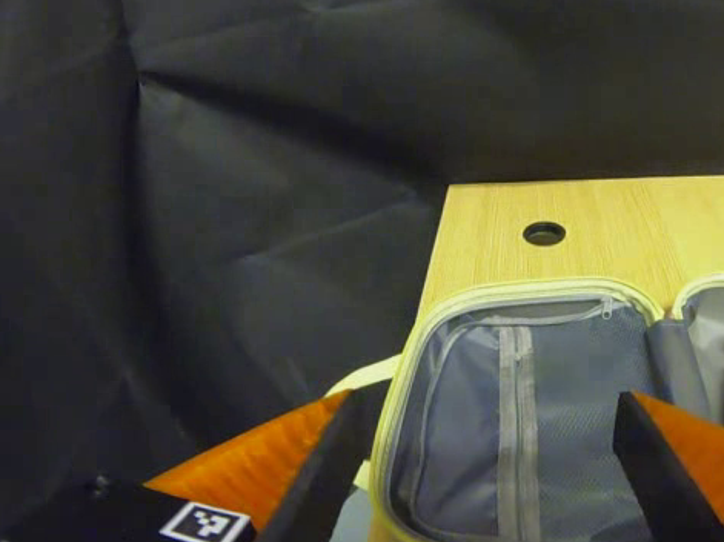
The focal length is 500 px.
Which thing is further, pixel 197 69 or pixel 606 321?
pixel 197 69

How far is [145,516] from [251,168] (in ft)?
2.325

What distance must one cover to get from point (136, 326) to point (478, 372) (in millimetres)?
532

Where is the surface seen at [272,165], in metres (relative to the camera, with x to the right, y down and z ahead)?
(-0.144, -0.181, 0.744)

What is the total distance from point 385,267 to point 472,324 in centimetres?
38.5

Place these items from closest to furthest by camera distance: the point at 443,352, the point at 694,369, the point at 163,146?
the point at 694,369 < the point at 443,352 < the point at 163,146

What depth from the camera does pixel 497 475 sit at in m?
0.348

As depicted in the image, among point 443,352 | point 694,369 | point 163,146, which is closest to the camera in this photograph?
point 694,369

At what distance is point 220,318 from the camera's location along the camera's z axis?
0.823m

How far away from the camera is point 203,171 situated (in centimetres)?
72.1

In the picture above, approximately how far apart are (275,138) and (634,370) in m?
0.598

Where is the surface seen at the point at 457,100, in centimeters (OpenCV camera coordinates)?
(12.1, -25.8, 61.1)

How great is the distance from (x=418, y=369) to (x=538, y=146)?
416 mm

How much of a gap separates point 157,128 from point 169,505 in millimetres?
705

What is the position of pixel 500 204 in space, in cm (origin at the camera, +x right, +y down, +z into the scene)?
(20.6, -11.2, 70.9)

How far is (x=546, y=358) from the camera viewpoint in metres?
0.425

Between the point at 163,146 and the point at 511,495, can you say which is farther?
the point at 163,146

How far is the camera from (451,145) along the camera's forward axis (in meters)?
0.680

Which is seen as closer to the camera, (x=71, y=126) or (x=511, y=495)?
(x=511, y=495)

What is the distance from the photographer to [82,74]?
0.553 meters

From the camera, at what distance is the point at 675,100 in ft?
1.679

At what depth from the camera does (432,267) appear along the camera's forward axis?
2.072ft

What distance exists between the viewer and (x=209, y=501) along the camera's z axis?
0.320ft
